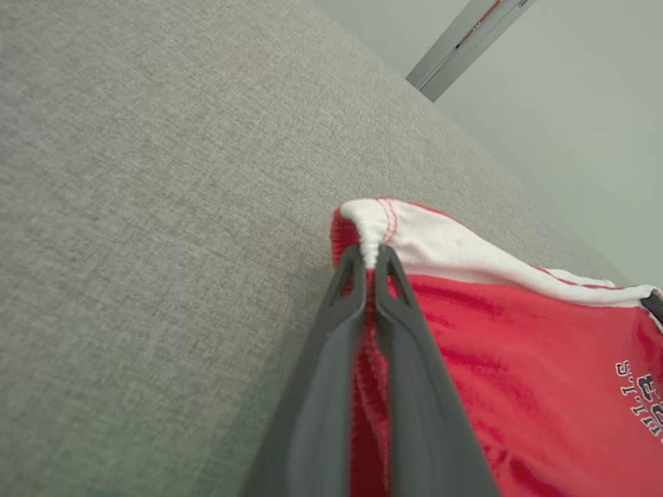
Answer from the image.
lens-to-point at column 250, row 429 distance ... 10cm
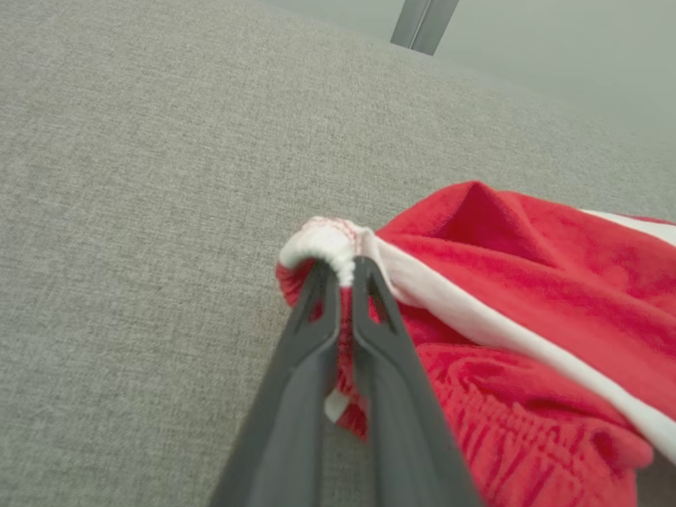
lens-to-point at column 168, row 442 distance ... 12cm
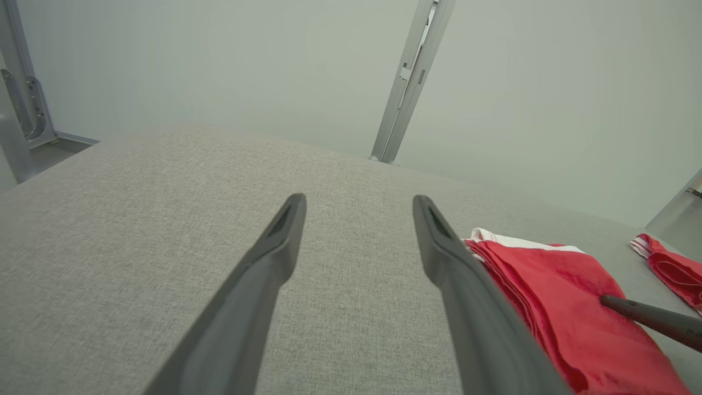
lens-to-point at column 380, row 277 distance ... 24cm
